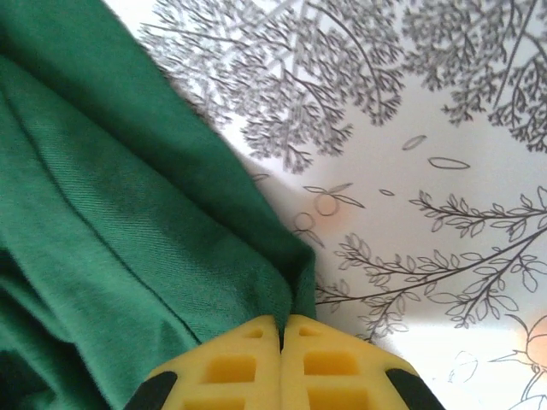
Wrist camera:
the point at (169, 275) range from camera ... 10 cm
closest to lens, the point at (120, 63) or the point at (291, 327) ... the point at (291, 327)
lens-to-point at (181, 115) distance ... 11 cm
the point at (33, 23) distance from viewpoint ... 12 cm
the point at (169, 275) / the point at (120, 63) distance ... 7 cm
